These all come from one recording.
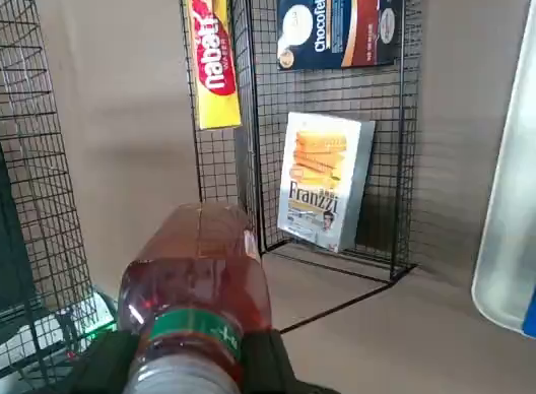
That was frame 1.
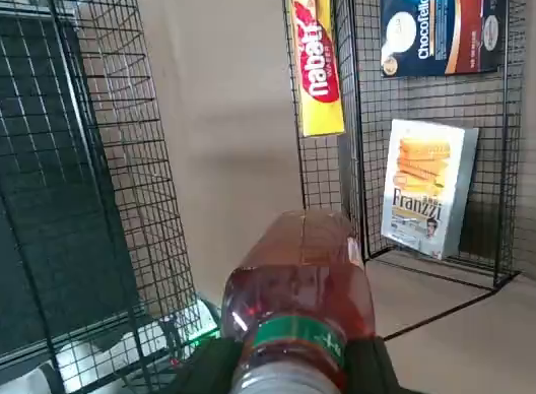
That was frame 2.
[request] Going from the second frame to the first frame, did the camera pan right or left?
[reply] right
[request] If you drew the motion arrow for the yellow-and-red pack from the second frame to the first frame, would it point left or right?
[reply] left
